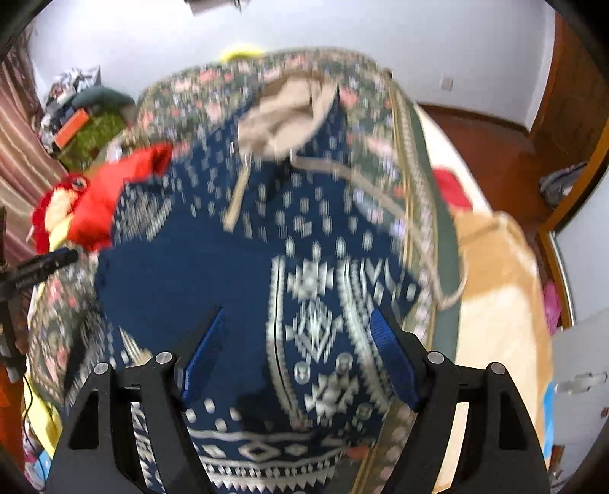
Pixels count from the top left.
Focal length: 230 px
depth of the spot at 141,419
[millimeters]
Somewhere near 129 millimeters.
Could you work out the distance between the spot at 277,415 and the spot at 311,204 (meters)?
That's roughly 0.203 meters.
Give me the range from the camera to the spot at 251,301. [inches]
The depth is 8.3 inches.
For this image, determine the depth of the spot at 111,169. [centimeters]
38.2 centimeters from the camera.
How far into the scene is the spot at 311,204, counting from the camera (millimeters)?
The spot at 311,204 sits about 248 millimeters away.
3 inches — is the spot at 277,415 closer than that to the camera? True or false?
False.
